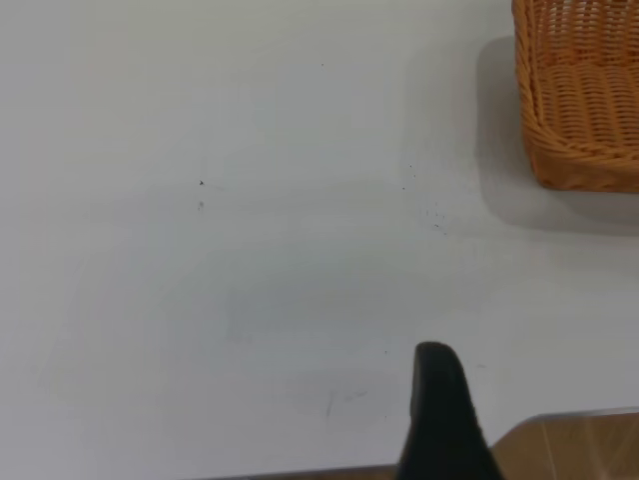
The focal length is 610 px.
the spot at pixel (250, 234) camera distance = 0.484 m
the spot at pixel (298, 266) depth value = 0.470 m
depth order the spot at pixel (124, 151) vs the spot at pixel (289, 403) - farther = The spot at pixel (124, 151)
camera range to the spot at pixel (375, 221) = 0.488 m
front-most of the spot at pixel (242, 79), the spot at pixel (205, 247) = The spot at pixel (205, 247)
